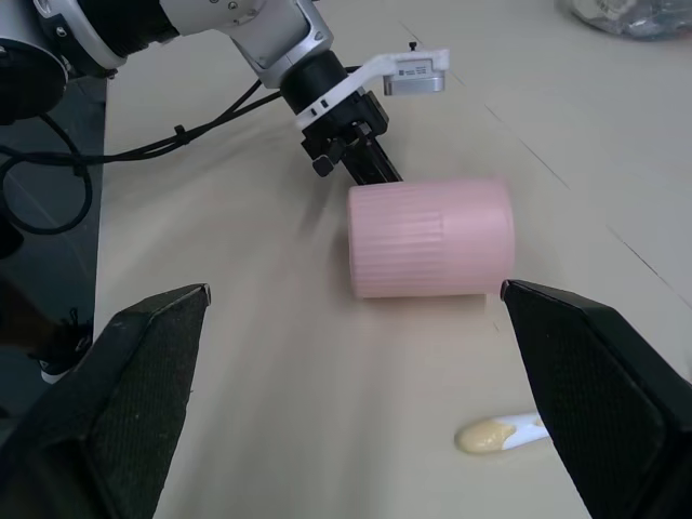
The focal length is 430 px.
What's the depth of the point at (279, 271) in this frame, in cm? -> Around 31.6 cm
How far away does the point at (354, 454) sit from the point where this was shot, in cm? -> Around 23.5 cm
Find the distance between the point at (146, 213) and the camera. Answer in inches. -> Around 14.2 in
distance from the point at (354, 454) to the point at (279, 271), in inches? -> Around 5.4 in
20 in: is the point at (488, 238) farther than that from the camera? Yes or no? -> No
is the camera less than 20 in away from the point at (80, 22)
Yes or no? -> Yes
